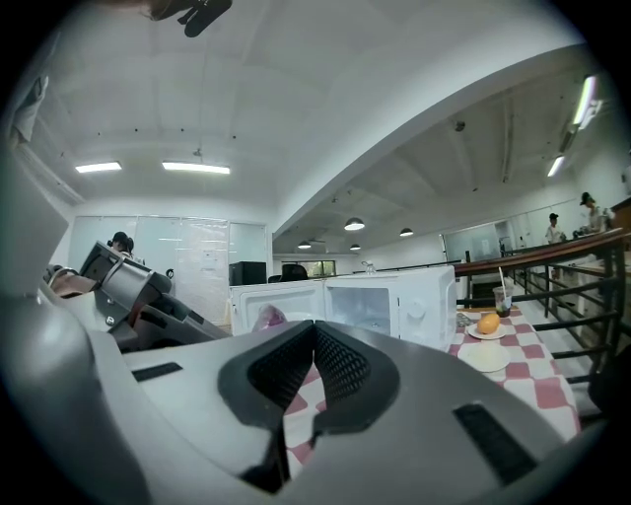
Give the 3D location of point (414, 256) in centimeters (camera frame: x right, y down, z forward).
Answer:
(360.5, 23.0, 497.7)

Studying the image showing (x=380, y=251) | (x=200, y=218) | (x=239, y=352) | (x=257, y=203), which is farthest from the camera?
(x=380, y=251)

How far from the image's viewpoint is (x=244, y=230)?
11.278ft

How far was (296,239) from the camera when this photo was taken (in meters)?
5.77

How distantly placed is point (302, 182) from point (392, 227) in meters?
4.25

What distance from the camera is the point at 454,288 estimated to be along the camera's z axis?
1.182 feet

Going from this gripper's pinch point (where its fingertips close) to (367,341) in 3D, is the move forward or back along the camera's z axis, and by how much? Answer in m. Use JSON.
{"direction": "back", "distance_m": 0.032}

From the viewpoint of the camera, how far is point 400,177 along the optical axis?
3.16 meters

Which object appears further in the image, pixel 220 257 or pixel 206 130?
pixel 220 257

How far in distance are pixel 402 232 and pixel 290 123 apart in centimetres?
483.5

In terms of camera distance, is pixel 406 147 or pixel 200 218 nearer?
pixel 406 147

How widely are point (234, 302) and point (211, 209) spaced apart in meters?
3.70

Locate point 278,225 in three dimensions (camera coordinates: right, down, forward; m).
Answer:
(-0.933, -0.607, 3.471)

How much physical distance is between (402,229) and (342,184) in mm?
4298

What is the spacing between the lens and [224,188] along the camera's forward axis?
3.27 m

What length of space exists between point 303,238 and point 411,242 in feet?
13.65

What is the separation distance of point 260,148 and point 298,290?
3.33m

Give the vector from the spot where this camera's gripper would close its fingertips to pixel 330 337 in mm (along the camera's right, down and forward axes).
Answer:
(15, 1, -22)

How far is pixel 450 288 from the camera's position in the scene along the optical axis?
323 mm

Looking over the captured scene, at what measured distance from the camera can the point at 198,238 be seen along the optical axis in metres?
2.90

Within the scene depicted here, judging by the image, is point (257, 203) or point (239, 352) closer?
point (239, 352)

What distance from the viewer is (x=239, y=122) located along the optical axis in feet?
6.60

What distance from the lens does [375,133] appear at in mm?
1170

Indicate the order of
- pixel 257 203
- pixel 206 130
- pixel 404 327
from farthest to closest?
pixel 257 203 → pixel 206 130 → pixel 404 327

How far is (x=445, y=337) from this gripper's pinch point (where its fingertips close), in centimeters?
38.6

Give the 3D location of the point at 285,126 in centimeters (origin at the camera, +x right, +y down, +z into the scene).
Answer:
(-59.3, -229.0, 225.5)

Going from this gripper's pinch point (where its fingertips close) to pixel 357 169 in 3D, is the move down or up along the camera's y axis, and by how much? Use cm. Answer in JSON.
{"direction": "up", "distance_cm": 97.4}
